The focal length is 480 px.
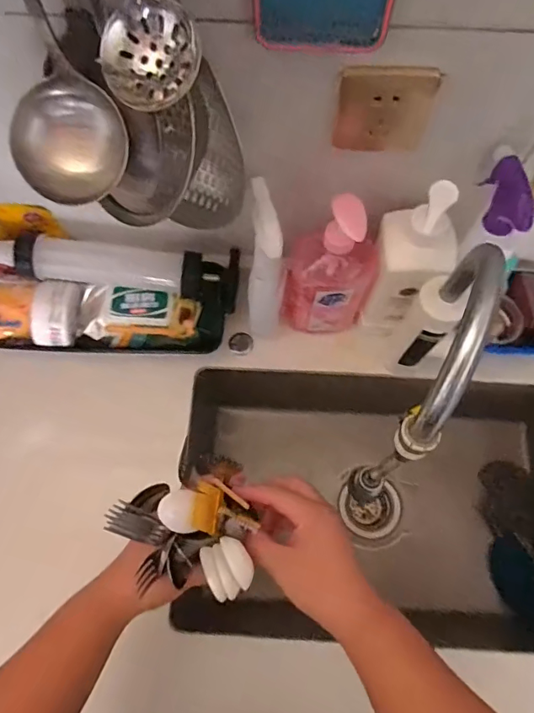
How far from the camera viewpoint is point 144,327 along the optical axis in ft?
2.263

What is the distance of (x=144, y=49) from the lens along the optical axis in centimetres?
34.3

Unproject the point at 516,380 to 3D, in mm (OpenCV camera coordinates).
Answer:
(390, 37, 748)

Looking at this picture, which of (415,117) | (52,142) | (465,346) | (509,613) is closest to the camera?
(465,346)

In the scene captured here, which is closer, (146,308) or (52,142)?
(52,142)

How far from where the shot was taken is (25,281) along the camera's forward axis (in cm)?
68.5

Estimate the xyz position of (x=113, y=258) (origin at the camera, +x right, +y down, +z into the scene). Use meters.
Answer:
(-0.233, -0.149, 0.727)

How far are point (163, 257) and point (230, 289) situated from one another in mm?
159

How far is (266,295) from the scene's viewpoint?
0.602 metres

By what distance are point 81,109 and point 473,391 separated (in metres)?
0.783

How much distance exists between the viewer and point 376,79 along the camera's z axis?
1.362 feet

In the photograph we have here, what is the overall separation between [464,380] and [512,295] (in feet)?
1.402

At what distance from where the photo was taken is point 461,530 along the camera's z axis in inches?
35.42

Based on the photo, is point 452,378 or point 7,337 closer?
point 452,378

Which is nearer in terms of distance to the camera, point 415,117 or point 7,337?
point 415,117

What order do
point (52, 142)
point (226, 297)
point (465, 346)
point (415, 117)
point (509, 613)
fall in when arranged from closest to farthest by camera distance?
point (465, 346), point (52, 142), point (415, 117), point (226, 297), point (509, 613)

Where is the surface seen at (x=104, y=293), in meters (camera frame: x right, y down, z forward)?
(-0.237, -0.091, 0.696)

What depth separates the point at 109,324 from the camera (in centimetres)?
68.9

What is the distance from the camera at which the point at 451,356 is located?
0.347 metres

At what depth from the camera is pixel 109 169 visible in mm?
407

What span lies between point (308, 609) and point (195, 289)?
0.419 meters

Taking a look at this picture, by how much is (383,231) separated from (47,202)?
43.4 cm

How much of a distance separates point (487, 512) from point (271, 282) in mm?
628
